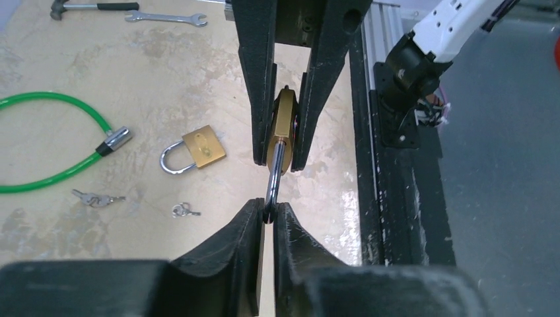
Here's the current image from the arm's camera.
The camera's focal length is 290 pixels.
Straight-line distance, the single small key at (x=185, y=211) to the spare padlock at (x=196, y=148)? It's about 10.3 cm.
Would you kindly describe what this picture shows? Black robot grippers meet at a brass and silver object above a beige tabletop, where a padlock, keys, a green cable, a wrench and a hammer are laid out, with more black machinery on the right.
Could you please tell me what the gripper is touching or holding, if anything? The black gripper fingers at the bottom are touching the shiny metal end of a brass-coloured object.
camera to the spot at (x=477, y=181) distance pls Maybe 50.1 cm.
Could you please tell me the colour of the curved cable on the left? The curved cable is bright green.
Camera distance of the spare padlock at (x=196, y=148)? 47.0 cm or so.
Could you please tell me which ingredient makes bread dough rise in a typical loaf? Yeast usually makes bread dough rise.
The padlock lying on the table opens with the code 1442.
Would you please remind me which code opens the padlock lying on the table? The code is 1442.
